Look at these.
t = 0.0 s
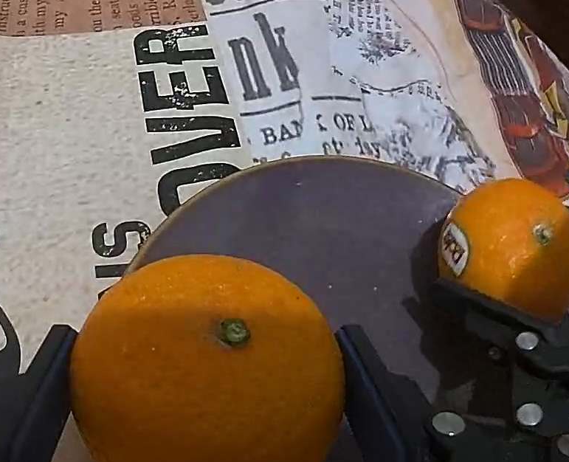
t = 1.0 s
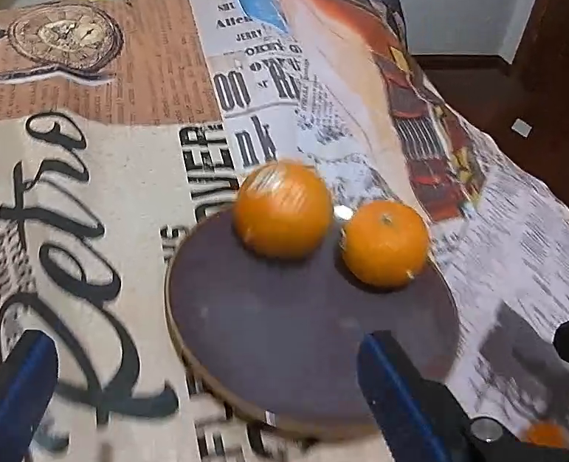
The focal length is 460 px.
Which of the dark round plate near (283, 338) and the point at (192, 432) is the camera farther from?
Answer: The dark round plate near (283, 338)
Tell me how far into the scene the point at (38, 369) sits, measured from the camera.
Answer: 0.091 metres
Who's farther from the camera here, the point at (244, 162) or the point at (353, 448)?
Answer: The point at (244, 162)
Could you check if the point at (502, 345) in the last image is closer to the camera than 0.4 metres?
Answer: Yes
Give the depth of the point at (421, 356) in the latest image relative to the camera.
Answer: 0.271 metres
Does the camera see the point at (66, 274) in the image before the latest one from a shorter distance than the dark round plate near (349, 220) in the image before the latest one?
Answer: Yes
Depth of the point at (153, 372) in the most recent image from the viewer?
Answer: 0.242 metres
